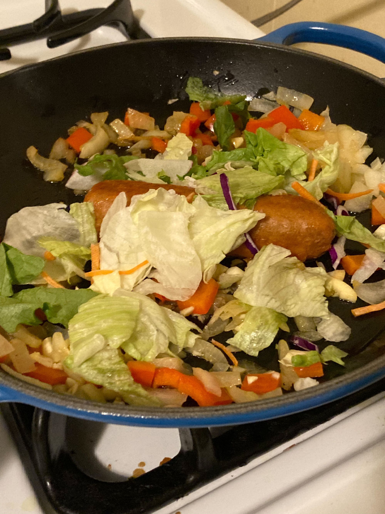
How far from the shredded purple cabbage at (233,208) is the browned sausage link at (130,189)? A rough figure will do. Approx. 6 centimeters.
What would the chopped onion piece at (47,165) measure tip to tip? A rough figure will do. Approx. 3 centimeters.
For a two-finger grasp, how wide is the chopped iceberg lettuce at (283,284)? A rough figure will do. Approx. 3 centimeters.
Compute the depth of the diced red bell pepper at (261,383) in camera coordinates. A rough figure will do. Approx. 34 centimeters.
whats closer to the camera the chopped iceberg lettuce at (283,284) or the chopped onion piece at (47,165) The chopped iceberg lettuce.
